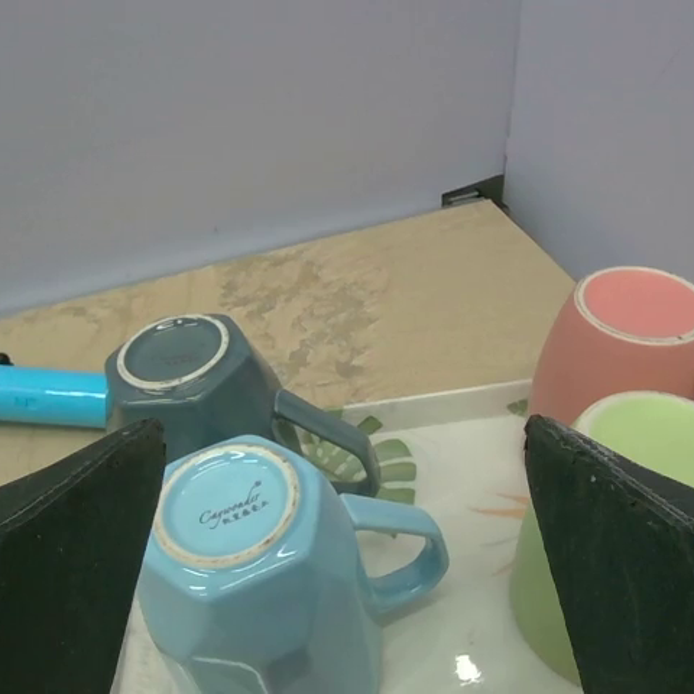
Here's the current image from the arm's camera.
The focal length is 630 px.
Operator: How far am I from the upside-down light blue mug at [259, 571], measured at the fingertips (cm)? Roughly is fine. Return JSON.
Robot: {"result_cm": 5}
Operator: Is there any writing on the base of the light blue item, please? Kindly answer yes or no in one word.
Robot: Yes
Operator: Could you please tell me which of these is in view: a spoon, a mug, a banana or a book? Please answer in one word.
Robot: Mug
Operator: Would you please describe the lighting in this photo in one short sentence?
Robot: The scene is evenly lit, with a small bright reflection on the glossy white surface near the bottom.
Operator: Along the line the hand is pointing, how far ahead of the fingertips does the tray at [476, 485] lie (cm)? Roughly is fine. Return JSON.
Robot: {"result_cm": 9}
